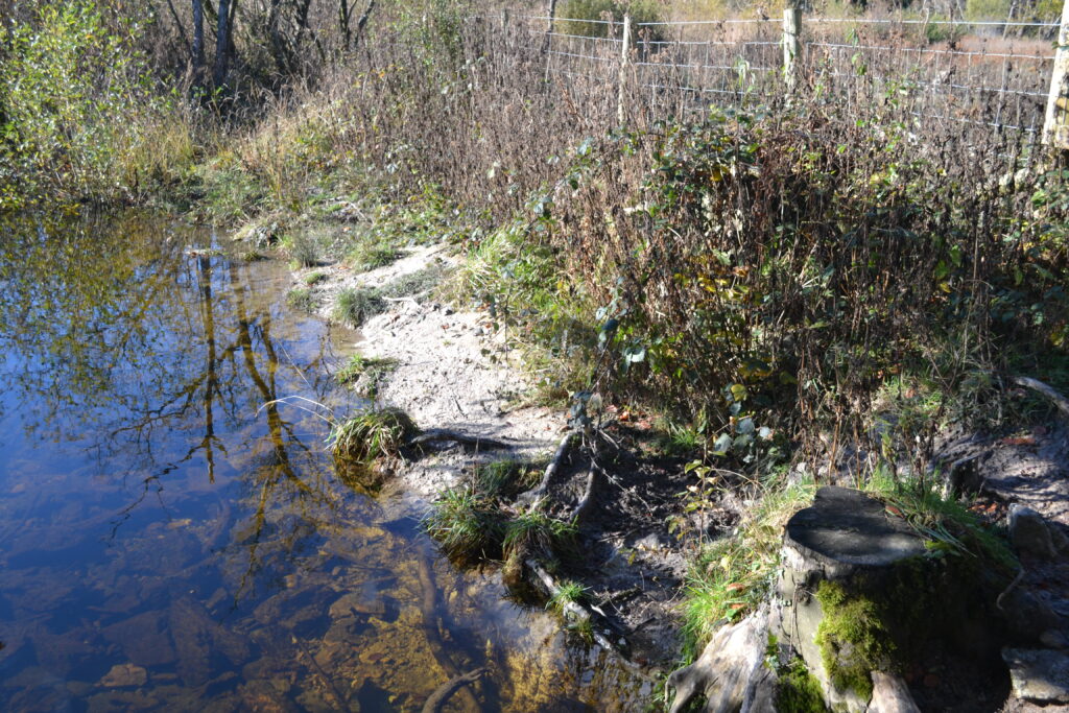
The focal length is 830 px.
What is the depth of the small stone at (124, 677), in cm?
382.6
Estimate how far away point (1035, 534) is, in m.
3.332
